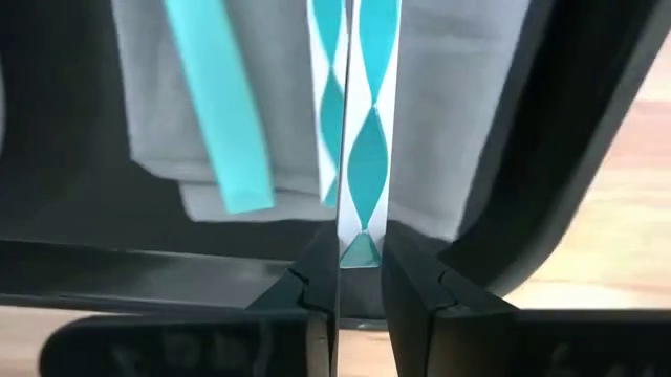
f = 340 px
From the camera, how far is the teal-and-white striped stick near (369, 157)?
Around 92 millimetres.
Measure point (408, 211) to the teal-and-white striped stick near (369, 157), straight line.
Around 66 millimetres.
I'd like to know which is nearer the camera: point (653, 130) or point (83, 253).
Point (653, 130).
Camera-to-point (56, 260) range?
Around 170 millimetres.
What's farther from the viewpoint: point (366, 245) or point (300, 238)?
Point (300, 238).
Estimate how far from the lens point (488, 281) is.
Around 145 millimetres.
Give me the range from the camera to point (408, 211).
Around 151 millimetres.
